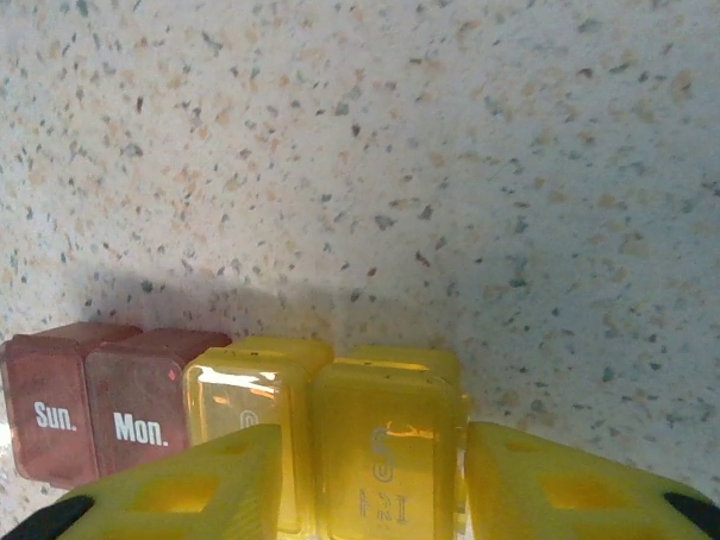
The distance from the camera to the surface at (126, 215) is 0.128 m.
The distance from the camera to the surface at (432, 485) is 0.087 m.
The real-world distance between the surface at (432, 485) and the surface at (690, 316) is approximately 0.059 m.
